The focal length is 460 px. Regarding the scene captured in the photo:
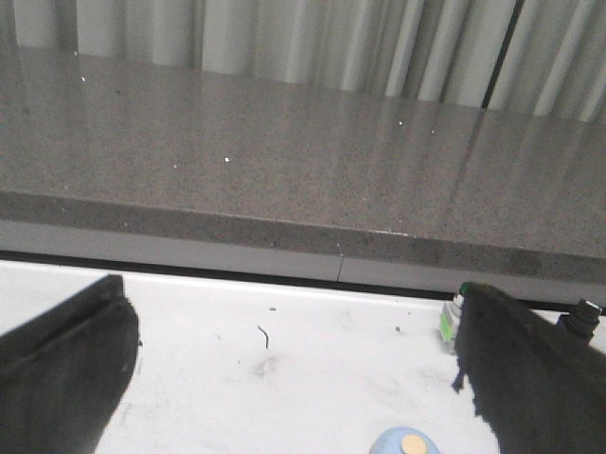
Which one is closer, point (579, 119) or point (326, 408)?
point (326, 408)

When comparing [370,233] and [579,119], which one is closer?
[370,233]

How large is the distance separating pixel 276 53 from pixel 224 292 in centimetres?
71.1

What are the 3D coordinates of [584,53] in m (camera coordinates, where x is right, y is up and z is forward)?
(0.655, 0.356, 1.092)

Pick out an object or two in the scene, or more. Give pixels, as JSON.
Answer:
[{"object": "bell", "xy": [407, 443]}]

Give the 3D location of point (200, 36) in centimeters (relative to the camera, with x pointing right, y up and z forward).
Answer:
(-24.2, 39.7, 109.2)

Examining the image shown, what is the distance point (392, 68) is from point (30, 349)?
1099mm

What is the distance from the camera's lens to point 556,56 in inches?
42.15

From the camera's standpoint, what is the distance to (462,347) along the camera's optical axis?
0.100 m

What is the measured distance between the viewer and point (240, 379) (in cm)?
44.4

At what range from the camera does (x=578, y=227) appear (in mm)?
616

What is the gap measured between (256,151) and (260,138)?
0.056m

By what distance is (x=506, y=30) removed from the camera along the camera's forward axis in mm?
1050

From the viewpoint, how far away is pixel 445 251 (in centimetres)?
54.7

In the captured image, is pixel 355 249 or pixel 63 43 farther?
pixel 63 43

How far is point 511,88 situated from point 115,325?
3.946ft

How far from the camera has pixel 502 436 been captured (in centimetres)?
8.5

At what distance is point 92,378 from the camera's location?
0.272ft
